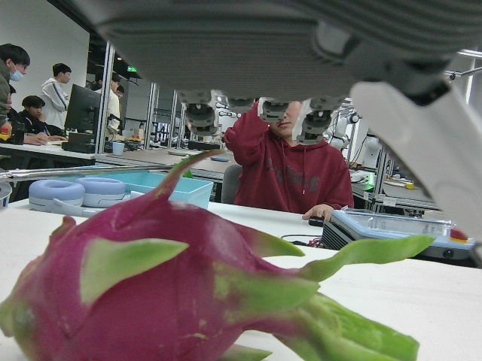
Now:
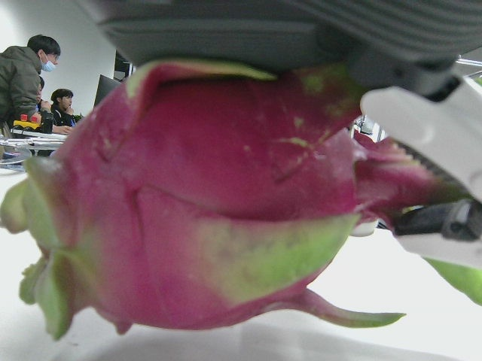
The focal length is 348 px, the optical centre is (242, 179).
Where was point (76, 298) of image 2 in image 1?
out of view
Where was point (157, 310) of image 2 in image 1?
out of view
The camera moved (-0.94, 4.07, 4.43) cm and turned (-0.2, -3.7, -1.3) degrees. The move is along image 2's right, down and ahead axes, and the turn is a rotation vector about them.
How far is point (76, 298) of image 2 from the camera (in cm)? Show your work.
In image 1: out of view, so can't triangulate
Depth ~ 9.7 cm
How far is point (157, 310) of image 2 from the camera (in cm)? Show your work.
In image 1: out of view, so can't triangulate
Depth ~ 9.5 cm
